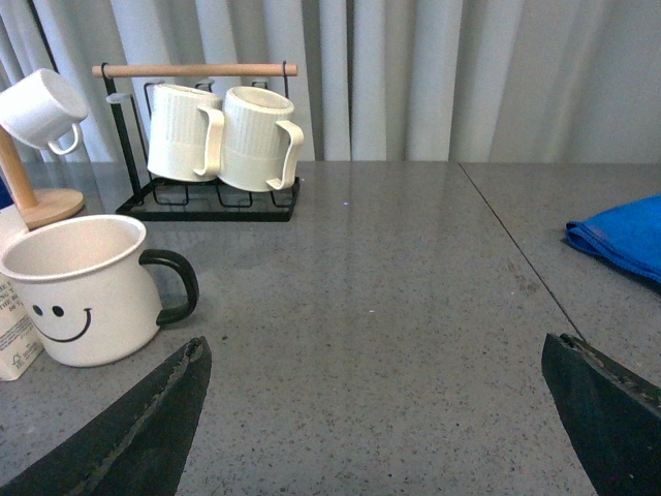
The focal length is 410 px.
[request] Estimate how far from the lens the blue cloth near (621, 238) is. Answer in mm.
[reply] 424
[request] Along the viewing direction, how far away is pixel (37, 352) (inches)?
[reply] 12.5
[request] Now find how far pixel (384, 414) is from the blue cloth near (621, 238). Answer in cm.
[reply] 33.2
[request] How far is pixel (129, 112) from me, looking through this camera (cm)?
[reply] 50.5
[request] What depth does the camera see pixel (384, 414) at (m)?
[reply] 0.269
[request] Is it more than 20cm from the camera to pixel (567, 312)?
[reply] yep
